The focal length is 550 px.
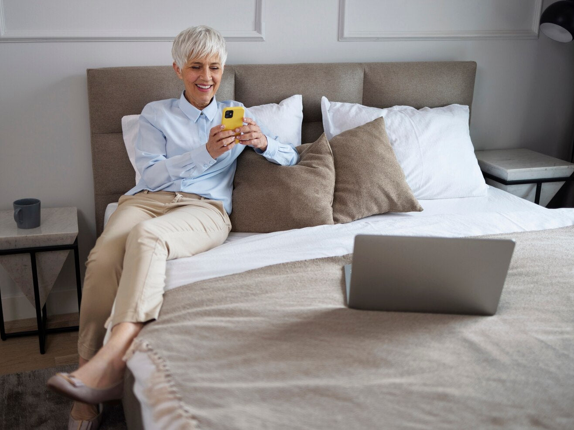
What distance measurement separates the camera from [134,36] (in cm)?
248

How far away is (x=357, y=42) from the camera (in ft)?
9.31

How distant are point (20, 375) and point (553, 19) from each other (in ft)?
9.74

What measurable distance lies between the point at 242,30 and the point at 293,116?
19.6 inches

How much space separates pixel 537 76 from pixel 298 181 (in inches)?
73.3

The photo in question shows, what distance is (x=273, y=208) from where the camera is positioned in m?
2.16

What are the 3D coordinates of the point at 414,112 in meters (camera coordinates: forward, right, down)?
(2.70, 0.62, -0.50)

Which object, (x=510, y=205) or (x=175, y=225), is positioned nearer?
(x=175, y=225)

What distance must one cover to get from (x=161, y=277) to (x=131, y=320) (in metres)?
0.18

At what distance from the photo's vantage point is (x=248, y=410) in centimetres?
112

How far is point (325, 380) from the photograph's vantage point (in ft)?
3.97

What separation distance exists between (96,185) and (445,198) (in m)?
1.62

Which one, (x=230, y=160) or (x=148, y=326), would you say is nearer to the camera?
(x=148, y=326)

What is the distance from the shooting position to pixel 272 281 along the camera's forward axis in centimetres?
164

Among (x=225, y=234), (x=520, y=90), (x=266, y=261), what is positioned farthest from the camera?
(x=520, y=90)

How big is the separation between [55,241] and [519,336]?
1810mm

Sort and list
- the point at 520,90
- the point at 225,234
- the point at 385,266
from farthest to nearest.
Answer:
the point at 520,90 > the point at 225,234 > the point at 385,266

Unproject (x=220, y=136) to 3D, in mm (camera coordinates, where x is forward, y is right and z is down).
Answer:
(2026, -243, -291)

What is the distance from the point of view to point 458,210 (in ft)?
8.10

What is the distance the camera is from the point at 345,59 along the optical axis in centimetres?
285

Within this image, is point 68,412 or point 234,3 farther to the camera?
point 234,3

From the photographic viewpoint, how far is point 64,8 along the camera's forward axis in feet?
7.78

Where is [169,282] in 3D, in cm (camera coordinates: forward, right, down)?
(166, -36, 21)
